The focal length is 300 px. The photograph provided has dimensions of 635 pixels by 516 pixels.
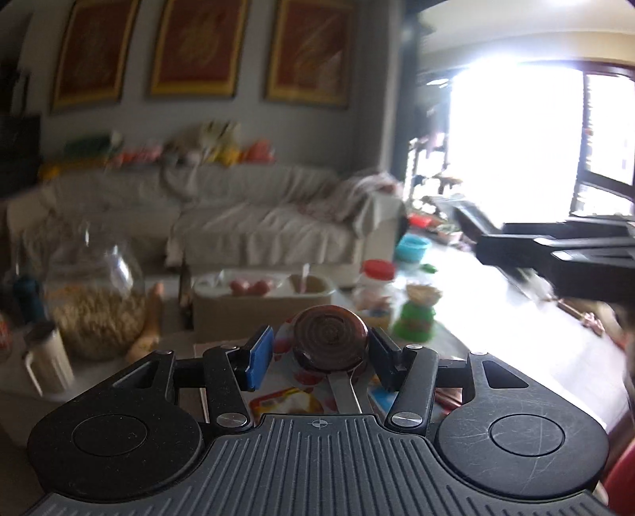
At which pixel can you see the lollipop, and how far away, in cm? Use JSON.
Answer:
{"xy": [330, 343], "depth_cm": 13.8}

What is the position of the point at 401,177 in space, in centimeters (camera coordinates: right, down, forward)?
(64.8, -66.7, 221.4)

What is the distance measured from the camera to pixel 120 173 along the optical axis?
167.5 cm

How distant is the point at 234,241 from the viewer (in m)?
1.502

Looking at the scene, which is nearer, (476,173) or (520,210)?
(520,210)

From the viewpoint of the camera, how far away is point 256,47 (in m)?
1.837

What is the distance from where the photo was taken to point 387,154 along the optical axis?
2045 millimetres

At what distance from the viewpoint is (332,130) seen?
90.21 inches

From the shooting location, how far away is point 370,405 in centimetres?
40.2

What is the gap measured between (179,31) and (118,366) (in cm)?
236.4

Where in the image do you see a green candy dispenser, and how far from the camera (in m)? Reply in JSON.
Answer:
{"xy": [417, 314], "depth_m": 0.572}

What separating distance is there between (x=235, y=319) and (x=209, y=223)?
121.6cm

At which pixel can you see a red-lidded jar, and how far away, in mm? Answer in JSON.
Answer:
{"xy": [375, 286], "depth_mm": 533}

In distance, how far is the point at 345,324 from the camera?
5.69 inches

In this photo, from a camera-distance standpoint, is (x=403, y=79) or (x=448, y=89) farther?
(x=448, y=89)

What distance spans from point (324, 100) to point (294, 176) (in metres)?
0.729

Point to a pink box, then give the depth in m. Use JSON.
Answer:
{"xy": [286, 401], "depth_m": 0.384}

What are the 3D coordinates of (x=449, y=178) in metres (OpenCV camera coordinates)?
(1.604, -1.021, 3.283)

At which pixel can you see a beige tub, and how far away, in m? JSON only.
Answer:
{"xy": [262, 306], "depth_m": 0.463}

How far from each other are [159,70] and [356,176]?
173.9 cm

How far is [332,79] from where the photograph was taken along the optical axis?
2.132m

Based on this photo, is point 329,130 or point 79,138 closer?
point 79,138
